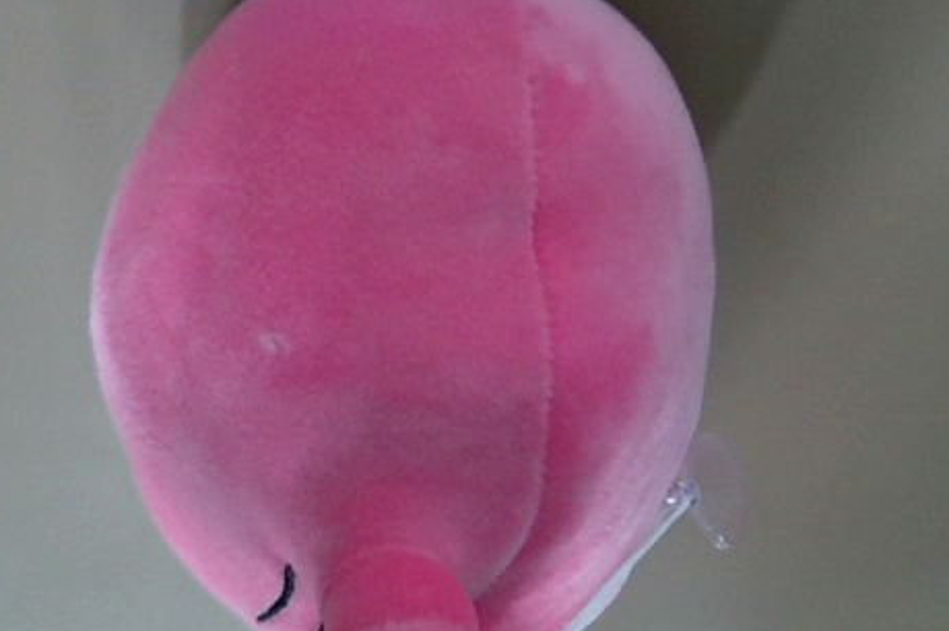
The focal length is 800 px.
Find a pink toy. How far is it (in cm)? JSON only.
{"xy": [405, 269], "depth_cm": 14.9}
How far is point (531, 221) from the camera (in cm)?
15.2
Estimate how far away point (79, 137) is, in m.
0.238
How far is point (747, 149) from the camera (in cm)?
24.6
